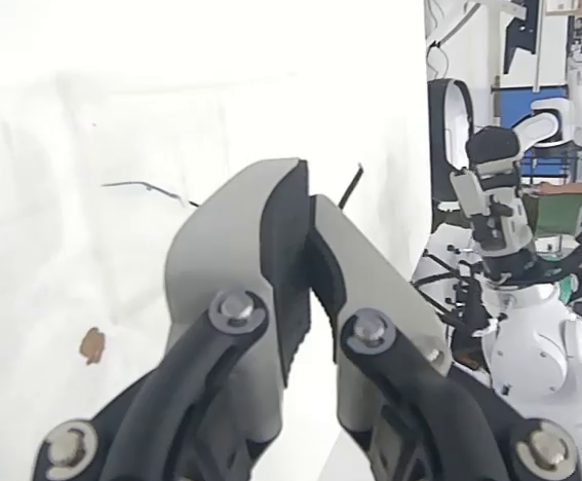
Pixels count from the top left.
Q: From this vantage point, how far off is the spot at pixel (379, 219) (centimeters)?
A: I'd say 49.1 centimeters.
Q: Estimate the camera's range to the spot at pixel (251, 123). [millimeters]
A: Depth: 272 millimeters.
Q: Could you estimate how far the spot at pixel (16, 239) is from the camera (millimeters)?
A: It's roughly 154 millimeters from the lens.
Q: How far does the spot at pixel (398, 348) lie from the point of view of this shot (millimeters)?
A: Estimated at 86 millimeters.
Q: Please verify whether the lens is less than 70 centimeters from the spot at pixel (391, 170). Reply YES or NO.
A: YES
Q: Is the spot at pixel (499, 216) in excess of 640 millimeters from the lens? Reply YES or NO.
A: NO
